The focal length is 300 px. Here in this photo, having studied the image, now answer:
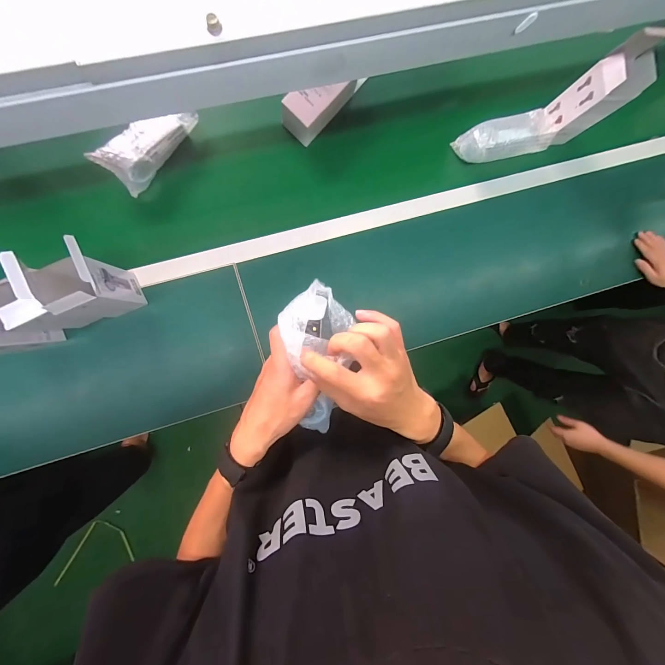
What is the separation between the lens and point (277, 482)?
334 mm

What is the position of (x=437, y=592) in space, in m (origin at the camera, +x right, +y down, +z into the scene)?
(0.069, 0.171, 0.200)

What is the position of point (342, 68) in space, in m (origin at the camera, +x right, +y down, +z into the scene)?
(0.009, -0.229, 0.264)

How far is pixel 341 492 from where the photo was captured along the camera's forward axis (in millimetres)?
299

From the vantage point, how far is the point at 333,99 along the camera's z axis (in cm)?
61.6

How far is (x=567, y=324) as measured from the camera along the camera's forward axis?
1040 millimetres

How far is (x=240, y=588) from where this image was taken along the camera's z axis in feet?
0.72

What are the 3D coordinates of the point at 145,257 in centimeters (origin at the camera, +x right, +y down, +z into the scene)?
(-43.6, -17.6, 71.0)

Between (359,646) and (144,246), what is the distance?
2.562ft

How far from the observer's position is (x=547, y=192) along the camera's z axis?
0.74 metres

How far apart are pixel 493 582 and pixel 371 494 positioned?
11.1 centimetres

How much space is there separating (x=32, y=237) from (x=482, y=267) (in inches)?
42.03

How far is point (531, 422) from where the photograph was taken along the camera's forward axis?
4.680 ft

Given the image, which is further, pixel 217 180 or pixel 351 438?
pixel 217 180

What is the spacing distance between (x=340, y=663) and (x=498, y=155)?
0.86 meters

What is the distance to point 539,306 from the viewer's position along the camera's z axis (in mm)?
751

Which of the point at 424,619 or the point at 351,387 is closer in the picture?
the point at 424,619

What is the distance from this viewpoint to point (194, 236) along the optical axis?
2.462 feet

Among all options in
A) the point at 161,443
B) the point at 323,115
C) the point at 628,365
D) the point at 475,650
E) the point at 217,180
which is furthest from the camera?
the point at 161,443

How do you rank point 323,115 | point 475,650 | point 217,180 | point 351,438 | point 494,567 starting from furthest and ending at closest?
point 217,180 > point 323,115 > point 351,438 > point 494,567 > point 475,650

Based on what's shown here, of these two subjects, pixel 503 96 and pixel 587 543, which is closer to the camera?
pixel 587 543

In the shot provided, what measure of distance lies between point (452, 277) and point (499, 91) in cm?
40.1

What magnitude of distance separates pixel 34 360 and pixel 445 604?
31.72 inches
